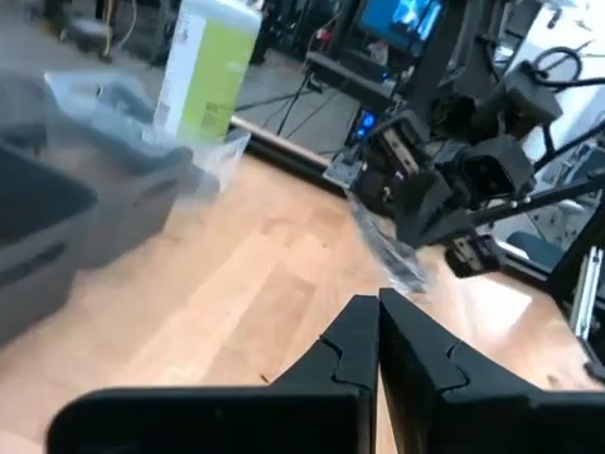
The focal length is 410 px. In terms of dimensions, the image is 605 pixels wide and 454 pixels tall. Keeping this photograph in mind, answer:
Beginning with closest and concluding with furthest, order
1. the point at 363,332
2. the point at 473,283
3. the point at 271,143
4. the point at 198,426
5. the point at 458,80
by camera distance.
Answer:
the point at 198,426
the point at 363,332
the point at 458,80
the point at 473,283
the point at 271,143

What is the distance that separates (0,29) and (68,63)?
71.3 centimetres

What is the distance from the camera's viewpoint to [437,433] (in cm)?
5.9

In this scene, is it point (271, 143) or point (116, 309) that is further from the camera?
point (271, 143)

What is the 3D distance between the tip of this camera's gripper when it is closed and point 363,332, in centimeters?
3.2

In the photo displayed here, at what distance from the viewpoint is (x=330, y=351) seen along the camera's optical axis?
2.74 inches

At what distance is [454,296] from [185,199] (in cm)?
36.0

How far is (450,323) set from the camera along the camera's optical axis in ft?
1.538

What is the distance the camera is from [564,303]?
638 millimetres

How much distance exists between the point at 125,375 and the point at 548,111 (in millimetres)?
419

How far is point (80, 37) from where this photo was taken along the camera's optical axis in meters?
4.049

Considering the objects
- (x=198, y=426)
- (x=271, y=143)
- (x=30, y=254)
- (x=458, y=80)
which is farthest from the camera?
(x=271, y=143)

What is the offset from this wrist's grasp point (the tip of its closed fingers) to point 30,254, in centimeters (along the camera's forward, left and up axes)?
(12.8, 16.8, 0.5)

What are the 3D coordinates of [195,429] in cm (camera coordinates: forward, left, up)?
(3.7, 0.9, -1.8)

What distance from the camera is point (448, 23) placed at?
55.6cm

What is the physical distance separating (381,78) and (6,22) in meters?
4.256

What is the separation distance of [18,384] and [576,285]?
72.1 cm

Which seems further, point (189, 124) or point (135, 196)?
point (189, 124)

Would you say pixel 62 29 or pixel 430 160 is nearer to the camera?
pixel 430 160

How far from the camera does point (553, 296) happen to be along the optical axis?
654 millimetres

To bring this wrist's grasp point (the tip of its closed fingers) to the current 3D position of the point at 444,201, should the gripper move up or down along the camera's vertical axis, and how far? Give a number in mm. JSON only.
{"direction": "up", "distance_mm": 44}

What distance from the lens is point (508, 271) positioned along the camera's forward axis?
67.2 cm

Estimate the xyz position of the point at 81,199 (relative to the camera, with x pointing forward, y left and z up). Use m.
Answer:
(0.291, 0.150, 0.018)

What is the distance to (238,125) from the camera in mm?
767

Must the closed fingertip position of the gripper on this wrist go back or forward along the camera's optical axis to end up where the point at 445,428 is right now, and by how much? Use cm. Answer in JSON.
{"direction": "back", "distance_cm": 5.2}

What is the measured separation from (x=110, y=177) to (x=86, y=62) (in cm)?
397.0

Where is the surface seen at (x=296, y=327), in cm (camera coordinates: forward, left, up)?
(36.9, 0.4, -9.0)
